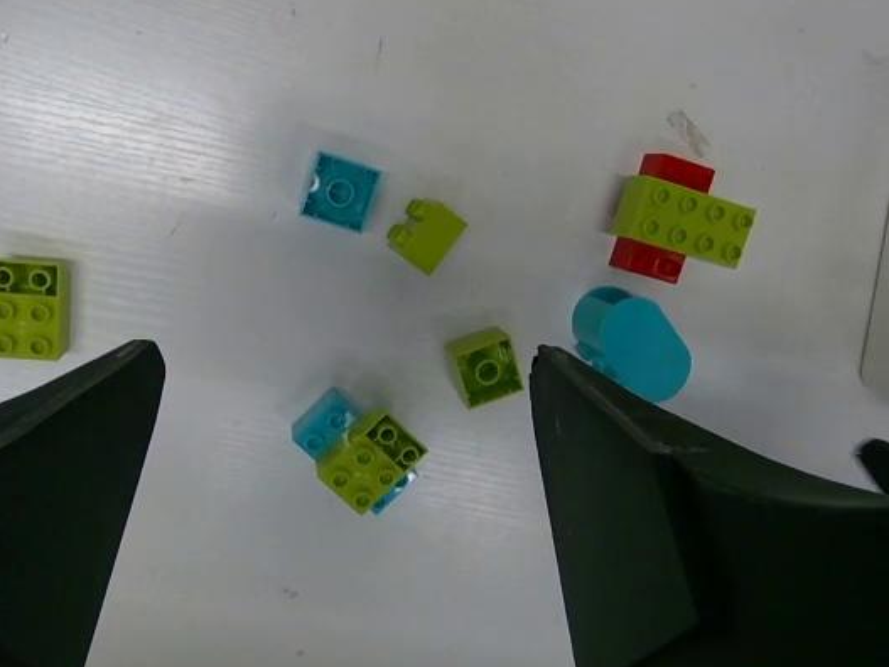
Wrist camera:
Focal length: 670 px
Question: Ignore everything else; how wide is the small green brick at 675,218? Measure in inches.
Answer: My estimate is 1.2 inches.

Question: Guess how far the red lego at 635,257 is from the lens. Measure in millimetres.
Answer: I'd say 346 millimetres.

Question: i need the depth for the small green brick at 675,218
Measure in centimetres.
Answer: 32.5 centimetres or so.

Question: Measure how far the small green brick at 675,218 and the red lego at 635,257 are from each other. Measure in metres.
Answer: I'd say 0.030 metres.

